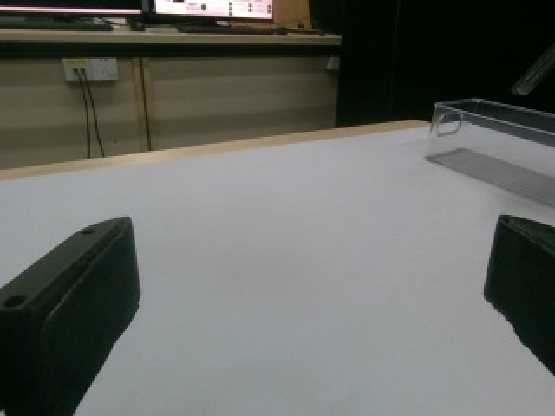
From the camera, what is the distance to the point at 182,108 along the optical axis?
5.081ft

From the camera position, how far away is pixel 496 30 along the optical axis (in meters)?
1.125

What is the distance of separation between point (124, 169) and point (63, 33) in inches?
40.43

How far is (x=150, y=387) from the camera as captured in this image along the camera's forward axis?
18.4cm

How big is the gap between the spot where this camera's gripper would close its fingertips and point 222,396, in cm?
11.5

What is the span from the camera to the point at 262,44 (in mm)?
1329

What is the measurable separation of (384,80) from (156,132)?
3.105 feet

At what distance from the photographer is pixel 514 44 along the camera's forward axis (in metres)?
1.092

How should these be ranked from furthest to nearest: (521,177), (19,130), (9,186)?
1. (19,130)
2. (521,177)
3. (9,186)

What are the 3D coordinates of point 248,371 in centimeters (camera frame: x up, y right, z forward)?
(-8.5, -1.5, 19.5)

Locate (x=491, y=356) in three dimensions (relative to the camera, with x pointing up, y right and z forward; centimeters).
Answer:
(-8.4, 12.1, 21.2)

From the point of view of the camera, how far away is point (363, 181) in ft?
1.403

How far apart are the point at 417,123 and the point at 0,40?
1161mm

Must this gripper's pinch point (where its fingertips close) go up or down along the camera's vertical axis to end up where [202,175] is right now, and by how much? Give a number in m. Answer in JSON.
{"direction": "up", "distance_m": 0.043}

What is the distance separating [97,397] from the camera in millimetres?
178

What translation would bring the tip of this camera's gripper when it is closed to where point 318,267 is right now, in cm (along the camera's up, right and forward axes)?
(-3.7, 2.2, 16.6)

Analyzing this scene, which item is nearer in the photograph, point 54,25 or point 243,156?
point 243,156

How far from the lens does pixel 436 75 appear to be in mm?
1356

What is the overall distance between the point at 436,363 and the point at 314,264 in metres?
0.105

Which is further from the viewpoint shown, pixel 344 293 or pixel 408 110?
pixel 408 110

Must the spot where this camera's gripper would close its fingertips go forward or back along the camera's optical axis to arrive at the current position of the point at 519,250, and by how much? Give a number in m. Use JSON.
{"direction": "back", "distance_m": 0.030}

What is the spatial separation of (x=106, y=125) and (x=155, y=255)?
51.36 inches

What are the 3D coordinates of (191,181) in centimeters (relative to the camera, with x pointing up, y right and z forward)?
(2.8, -9.1, 39.8)

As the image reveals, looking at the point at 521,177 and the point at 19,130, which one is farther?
the point at 19,130

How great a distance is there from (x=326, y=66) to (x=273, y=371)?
5.962 ft

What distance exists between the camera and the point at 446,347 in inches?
8.53

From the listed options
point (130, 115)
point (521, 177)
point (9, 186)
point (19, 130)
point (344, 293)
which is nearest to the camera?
point (344, 293)
